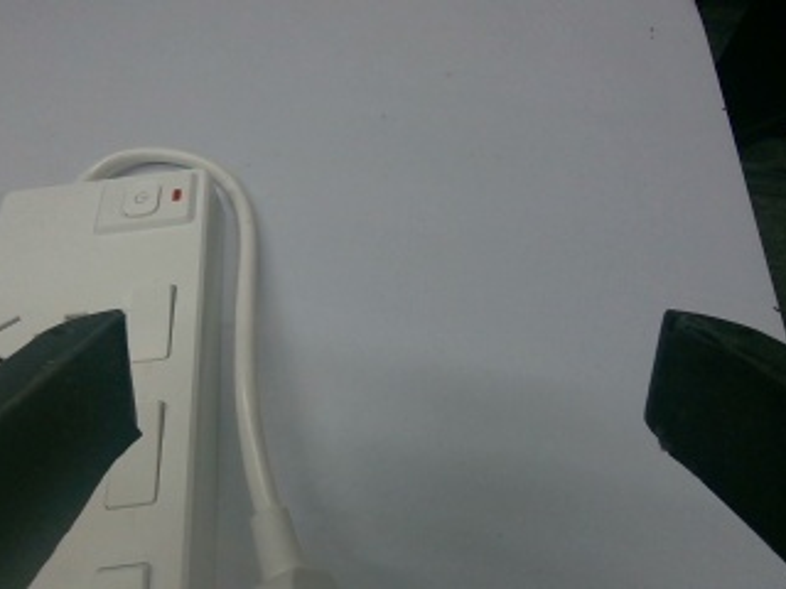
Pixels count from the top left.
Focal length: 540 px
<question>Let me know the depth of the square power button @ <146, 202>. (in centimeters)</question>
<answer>20.8 cm</answer>
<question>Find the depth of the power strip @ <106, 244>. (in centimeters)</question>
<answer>19.9 cm</answer>
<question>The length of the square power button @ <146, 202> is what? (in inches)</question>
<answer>1.5 in</answer>
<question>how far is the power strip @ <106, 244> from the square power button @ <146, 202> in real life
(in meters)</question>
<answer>0.022 m</answer>
